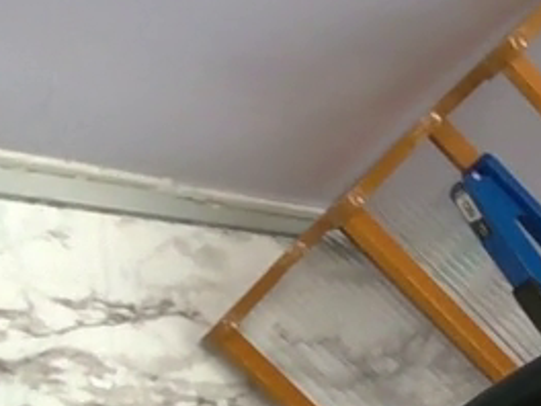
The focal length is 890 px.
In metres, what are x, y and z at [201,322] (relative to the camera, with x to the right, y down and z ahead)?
(-0.048, 0.089, 0.663)

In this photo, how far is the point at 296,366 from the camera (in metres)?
0.679

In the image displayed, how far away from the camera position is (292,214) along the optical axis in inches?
29.98

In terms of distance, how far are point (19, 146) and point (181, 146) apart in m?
0.110

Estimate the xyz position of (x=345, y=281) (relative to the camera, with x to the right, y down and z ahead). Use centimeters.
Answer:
(6.3, 6.6, 74.2)

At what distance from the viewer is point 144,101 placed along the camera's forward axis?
0.637 meters

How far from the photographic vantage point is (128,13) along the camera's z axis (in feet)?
1.838

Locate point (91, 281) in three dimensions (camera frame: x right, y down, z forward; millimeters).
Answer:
(-120, 57, 642)

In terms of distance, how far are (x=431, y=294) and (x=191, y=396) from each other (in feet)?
0.617

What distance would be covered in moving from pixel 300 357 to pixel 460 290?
0.492 ft

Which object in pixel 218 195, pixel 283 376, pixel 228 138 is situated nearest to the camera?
pixel 283 376

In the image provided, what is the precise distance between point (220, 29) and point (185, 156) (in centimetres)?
14.5

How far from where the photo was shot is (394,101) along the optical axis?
662mm

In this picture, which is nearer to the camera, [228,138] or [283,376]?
[283,376]

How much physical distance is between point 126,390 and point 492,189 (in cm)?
28.5

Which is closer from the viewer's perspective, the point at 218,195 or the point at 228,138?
the point at 228,138

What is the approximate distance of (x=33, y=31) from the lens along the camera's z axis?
1.860ft

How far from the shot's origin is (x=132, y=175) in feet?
2.320

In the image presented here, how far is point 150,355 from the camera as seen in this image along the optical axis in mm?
632

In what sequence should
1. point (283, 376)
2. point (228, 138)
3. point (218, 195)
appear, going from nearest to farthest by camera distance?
1. point (283, 376)
2. point (228, 138)
3. point (218, 195)

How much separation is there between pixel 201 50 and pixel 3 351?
228mm

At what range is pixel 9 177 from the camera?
65.9 cm
